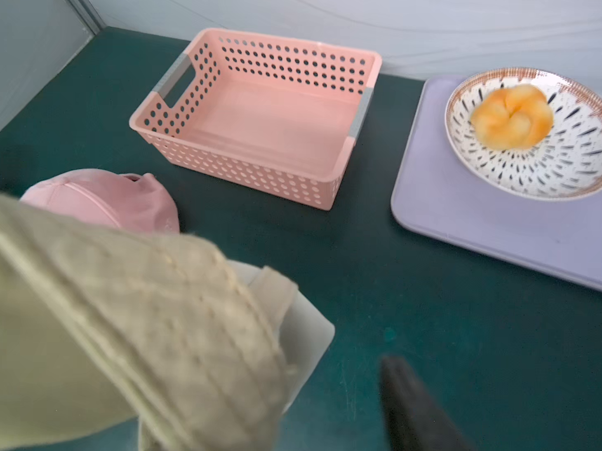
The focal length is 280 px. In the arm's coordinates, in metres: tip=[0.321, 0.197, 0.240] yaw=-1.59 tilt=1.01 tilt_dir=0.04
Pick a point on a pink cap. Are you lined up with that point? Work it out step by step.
Pink cap: pixel (128, 202)
Spot straight below the gripper: (326, 386)
Gap right in the picture ≈ -0.218 m
Gap up in the picture ≈ 0.165 m
Picture right, in the arm's axes = (cos(yaw), sin(yaw)) = (cos(-1.59), sin(-1.59)) = (-0.019, -1.000)
Picture up, in the arm's axes = (-sin(yaw), cos(yaw)) = (1.000, -0.019)
Move = gap right · picture right + gap up · picture up = -0.218 · (-0.019, -1.000) + 0.165 · (1.000, -0.019) = (0.169, 0.215) m
Target = tip + move = (0.321, 0.197) + (0.169, 0.215) = (0.490, 0.412) m
Distance to move = √(0.169² + 0.215²) = 0.273 m
Lined up (within 0.02 m)? 0.273 ≥ 0.02, so no
